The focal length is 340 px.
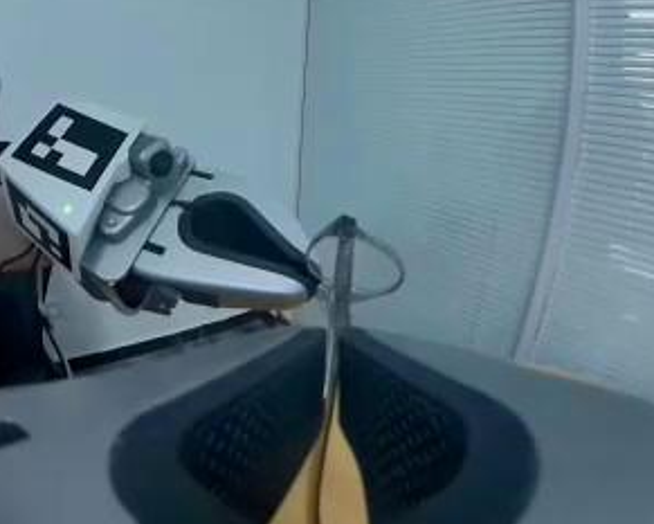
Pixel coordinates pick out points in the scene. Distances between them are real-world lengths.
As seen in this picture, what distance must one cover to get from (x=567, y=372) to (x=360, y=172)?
905 millimetres

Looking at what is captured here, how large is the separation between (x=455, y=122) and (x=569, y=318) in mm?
613

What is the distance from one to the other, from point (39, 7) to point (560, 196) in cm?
179.7

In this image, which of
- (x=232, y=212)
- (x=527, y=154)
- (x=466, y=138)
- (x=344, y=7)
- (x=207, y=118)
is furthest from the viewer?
(x=207, y=118)

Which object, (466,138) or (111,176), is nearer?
(111,176)

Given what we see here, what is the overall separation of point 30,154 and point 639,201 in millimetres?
967

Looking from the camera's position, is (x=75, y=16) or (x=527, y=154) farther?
(x=75, y=16)

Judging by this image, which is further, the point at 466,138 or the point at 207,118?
the point at 207,118

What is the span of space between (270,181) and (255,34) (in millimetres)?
703

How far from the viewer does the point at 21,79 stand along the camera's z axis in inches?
33.75

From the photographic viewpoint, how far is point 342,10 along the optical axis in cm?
104.1

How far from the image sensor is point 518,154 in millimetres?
770

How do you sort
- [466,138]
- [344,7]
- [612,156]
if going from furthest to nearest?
[344,7] > [466,138] > [612,156]

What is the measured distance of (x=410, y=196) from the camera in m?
1.066

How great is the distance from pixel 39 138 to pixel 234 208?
0.128 m

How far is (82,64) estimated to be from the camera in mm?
958

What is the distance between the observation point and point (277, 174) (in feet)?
5.183

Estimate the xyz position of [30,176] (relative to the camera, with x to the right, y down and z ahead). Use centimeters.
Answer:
(-15.7, -3.5, 14.2)

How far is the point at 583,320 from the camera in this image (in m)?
0.764

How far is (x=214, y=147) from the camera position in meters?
1.387

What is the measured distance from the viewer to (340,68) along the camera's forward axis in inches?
44.64

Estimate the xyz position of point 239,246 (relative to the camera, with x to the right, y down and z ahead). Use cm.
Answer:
(-6.1, -1.0, 23.4)

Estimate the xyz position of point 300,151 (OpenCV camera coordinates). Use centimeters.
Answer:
(-12.0, -47.9, 143.1)
